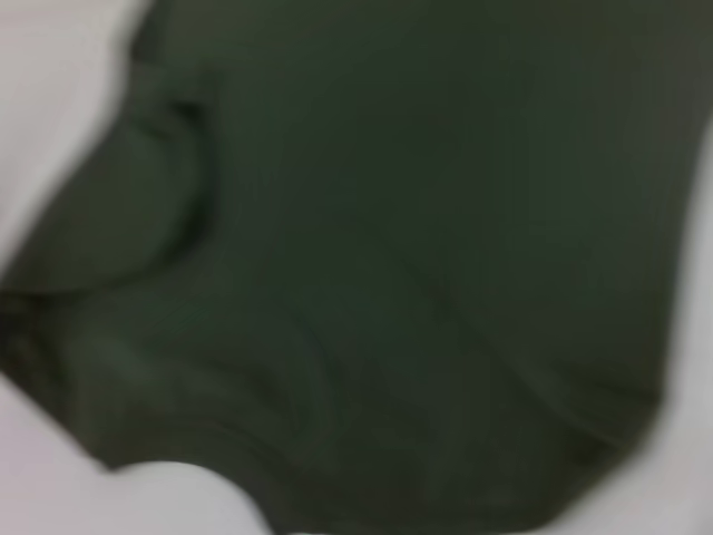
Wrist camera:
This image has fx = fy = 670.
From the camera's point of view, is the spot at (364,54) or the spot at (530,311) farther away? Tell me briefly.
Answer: The spot at (364,54) lies farther out.
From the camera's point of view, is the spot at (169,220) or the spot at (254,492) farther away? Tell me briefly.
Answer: The spot at (169,220) lies farther out.
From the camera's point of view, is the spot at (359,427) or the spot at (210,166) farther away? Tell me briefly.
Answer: The spot at (210,166) lies farther out.
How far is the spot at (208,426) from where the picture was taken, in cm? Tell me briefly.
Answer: Maybe 38.5cm.
